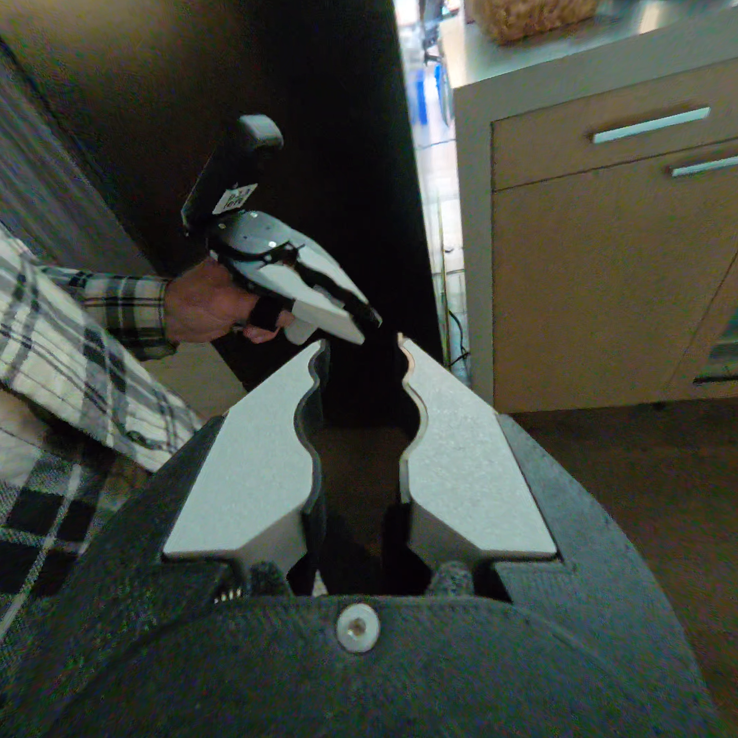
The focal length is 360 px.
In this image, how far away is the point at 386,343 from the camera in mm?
1096

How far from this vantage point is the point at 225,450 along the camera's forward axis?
8.1 centimetres

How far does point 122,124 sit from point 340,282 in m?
0.75

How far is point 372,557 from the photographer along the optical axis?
1162mm

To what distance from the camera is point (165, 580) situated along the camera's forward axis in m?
0.06

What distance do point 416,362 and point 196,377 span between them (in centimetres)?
217.4

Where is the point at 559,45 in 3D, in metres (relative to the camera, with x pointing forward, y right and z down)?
(0.659, 0.334, -0.568)

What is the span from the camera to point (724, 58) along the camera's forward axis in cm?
58.7

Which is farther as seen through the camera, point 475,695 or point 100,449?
point 100,449

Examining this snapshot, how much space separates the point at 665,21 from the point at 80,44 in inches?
38.30

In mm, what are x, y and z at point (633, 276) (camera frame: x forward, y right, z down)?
(874, 621, -217)

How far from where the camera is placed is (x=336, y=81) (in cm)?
65.2

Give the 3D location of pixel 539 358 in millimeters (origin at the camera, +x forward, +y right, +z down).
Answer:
(1106, 511, -29)

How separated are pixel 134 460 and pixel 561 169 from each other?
84.7 centimetres

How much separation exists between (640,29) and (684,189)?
29.5cm

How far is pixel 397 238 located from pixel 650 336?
0.74m

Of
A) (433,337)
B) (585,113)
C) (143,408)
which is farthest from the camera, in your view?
(433,337)

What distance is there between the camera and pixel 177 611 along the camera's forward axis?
0.05 meters

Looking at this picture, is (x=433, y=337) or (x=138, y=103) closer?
(x=138, y=103)

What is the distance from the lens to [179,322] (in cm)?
33.5

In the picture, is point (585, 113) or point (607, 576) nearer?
point (607, 576)

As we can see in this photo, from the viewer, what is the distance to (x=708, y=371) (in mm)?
1147

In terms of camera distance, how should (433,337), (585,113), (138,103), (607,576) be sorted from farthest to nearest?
1. (433,337)
2. (138,103)
3. (585,113)
4. (607,576)
